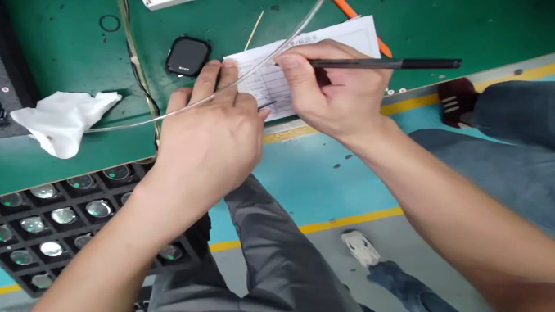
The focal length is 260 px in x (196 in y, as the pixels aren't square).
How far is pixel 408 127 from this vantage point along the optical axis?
1.203 m

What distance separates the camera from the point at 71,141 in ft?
0.689

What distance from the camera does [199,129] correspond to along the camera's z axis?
7.54 inches

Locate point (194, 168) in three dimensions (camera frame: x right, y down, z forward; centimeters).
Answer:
(-5.8, 1.3, 18.8)

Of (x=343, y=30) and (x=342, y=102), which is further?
(x=343, y=30)

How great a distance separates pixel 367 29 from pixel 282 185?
1.061 meters

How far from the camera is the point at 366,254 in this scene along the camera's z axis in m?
1.496

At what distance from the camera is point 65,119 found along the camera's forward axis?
0.206 meters

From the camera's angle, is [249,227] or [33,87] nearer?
[33,87]

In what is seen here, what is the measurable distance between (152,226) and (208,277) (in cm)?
52.1

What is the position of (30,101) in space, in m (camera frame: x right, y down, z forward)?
(-0.237, -0.064, 0.194)

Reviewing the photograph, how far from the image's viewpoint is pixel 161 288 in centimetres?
59.8

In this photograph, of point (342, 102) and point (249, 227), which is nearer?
point (342, 102)

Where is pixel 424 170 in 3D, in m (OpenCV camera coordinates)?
(0.119, 0.011, 0.287)

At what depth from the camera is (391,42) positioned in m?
0.282

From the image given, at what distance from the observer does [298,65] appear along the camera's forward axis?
0.699ft

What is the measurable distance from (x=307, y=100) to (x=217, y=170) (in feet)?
0.352

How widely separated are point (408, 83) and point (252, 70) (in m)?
0.162

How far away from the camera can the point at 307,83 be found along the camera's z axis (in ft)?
0.730

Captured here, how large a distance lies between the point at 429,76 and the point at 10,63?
1.360 ft

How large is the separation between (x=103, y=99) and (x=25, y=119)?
74 mm
